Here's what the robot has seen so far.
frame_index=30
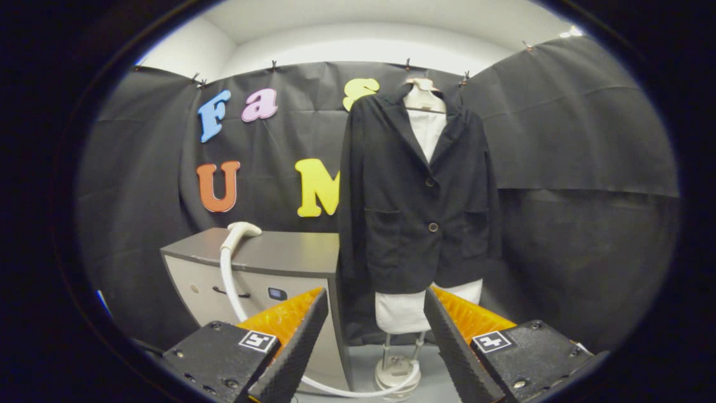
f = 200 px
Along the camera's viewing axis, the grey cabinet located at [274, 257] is 0.43 metres out.
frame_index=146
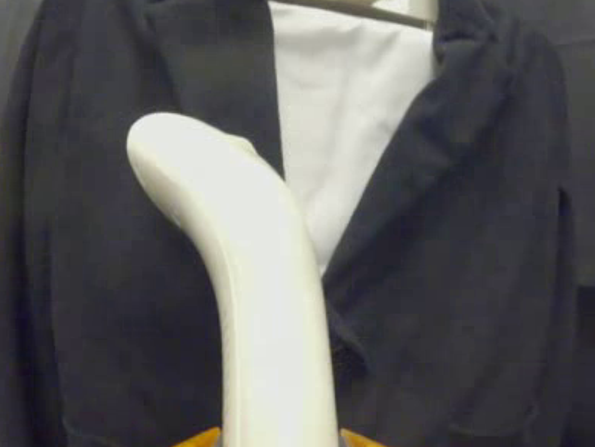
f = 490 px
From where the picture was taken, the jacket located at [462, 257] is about 0.29 metres away.
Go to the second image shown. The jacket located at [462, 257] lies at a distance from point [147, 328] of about 0.19 metres.
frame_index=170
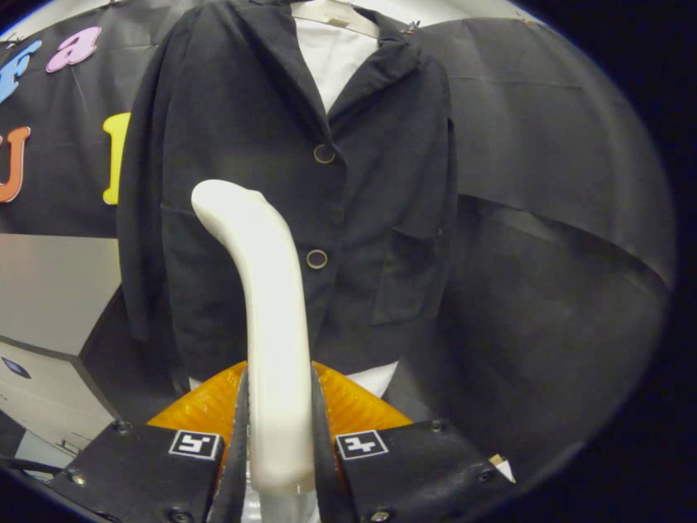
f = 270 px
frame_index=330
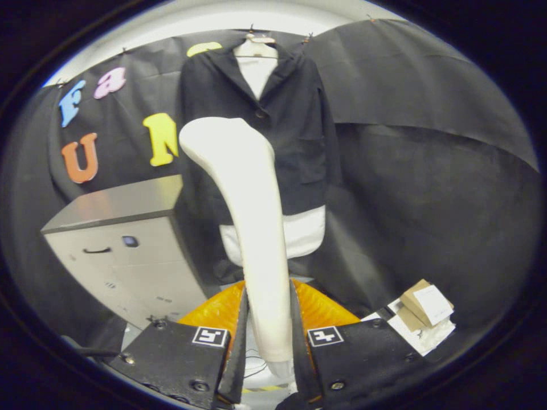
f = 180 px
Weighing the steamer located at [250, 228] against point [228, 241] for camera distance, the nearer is the steamer located at [250, 228].
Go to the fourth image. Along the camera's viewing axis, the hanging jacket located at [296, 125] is 0.38 metres out.
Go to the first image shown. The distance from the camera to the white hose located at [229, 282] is 0.31 metres.
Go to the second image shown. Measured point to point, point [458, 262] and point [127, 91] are 0.22 metres apart.
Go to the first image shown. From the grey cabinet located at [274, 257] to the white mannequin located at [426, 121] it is 0.54 metres.
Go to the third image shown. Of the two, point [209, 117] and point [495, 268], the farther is point [495, 268].
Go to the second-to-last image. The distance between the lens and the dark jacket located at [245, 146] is 0.20 metres.
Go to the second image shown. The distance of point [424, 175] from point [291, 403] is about 0.19 metres.
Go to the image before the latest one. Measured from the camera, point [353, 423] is 0.08 metres away.
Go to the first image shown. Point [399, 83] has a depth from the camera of 0.91 metres.
